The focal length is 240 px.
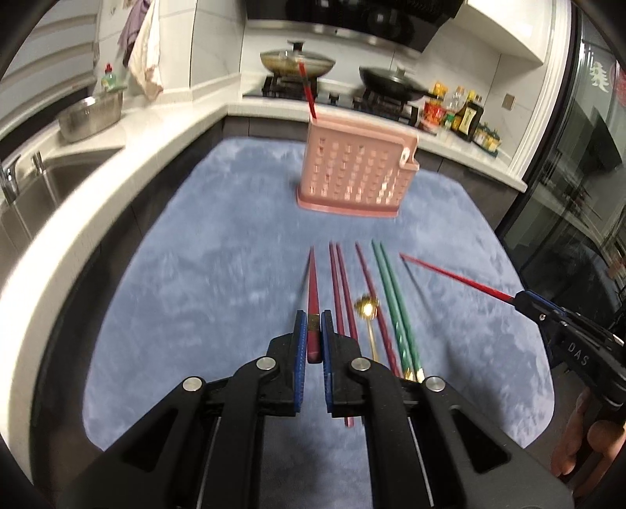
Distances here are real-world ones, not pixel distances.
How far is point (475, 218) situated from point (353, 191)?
0.355 m

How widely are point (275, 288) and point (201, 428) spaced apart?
8.99 inches

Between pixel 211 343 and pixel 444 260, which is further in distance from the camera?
pixel 444 260

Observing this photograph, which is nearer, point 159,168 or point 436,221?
point 159,168

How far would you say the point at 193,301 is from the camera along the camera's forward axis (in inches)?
9.82

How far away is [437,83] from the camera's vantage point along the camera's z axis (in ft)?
3.152

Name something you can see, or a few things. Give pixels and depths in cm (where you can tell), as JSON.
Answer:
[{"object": "pink perforated utensil holder", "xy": [354, 174], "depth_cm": 34.7}, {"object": "sink", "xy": [47, 184]}, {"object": "dark red chopstick", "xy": [313, 298]}, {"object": "gold spoon", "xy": [368, 309], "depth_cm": 27.1}, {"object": "blue mat", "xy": [196, 294], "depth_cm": 25.7}]

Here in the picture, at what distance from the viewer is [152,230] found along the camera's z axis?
1.010ft

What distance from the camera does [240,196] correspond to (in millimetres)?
388

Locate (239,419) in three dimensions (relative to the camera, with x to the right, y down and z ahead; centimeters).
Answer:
(-2.0, 4.6, 5.3)

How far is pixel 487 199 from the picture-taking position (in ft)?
2.876

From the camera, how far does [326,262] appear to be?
322 millimetres

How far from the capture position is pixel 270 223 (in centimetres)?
35.5

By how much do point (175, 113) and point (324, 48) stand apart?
34.49 inches

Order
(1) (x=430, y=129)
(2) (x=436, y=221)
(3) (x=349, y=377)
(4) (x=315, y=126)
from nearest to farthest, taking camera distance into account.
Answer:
(3) (x=349, y=377), (4) (x=315, y=126), (2) (x=436, y=221), (1) (x=430, y=129)

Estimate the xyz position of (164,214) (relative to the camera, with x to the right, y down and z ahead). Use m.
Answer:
(-0.242, -0.064, 0.333)

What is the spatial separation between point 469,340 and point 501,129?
132.4 cm

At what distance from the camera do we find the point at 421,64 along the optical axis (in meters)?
0.908
